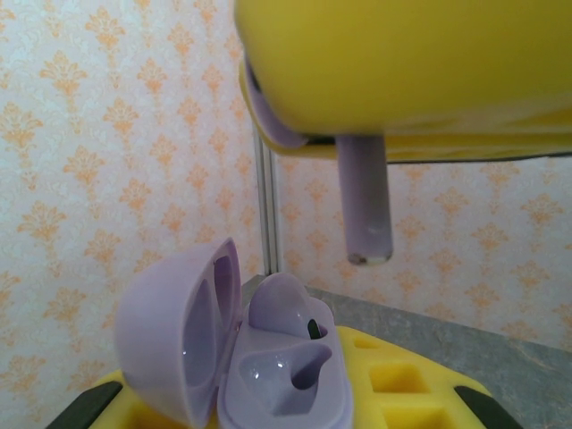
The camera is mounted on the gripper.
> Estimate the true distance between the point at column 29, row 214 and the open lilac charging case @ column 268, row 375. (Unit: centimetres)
50.0
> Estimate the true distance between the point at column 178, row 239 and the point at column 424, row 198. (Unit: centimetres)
48.3
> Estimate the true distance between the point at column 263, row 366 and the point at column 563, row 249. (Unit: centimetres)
71.3
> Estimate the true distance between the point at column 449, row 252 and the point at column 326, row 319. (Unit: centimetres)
69.8
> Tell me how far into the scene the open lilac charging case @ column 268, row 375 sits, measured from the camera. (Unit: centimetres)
6.0
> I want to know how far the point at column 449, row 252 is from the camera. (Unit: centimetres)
69.1
